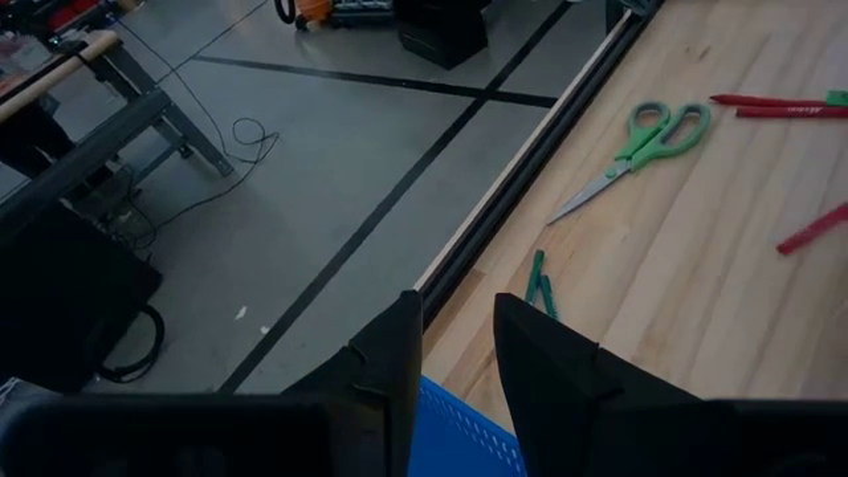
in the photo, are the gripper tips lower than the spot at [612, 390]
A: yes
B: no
B
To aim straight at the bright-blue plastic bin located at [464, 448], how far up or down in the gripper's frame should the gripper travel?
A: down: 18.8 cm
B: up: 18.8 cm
A
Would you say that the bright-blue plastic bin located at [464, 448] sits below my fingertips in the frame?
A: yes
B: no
A
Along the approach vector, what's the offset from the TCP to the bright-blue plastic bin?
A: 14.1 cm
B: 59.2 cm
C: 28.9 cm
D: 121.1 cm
A
